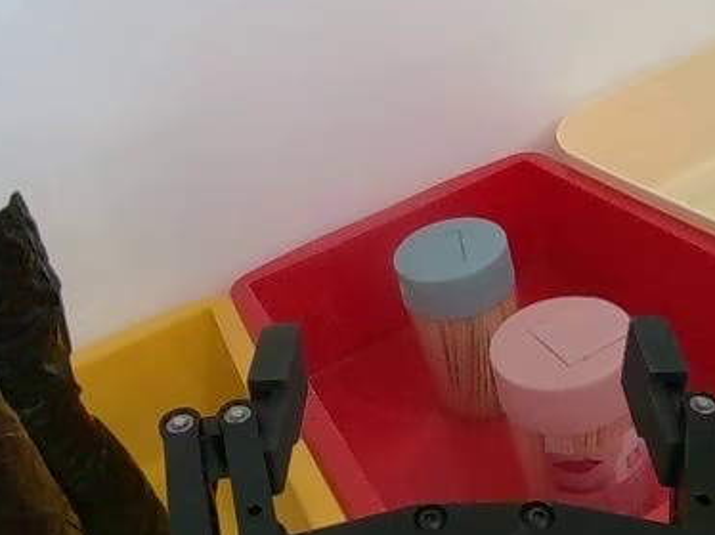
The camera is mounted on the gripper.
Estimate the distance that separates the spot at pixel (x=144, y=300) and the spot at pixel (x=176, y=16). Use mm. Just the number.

137

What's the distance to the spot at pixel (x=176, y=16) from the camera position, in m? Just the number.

0.345

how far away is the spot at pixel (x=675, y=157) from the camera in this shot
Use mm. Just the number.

453

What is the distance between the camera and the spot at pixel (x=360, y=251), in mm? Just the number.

393

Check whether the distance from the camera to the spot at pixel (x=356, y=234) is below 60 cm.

yes

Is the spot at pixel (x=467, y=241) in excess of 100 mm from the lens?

yes

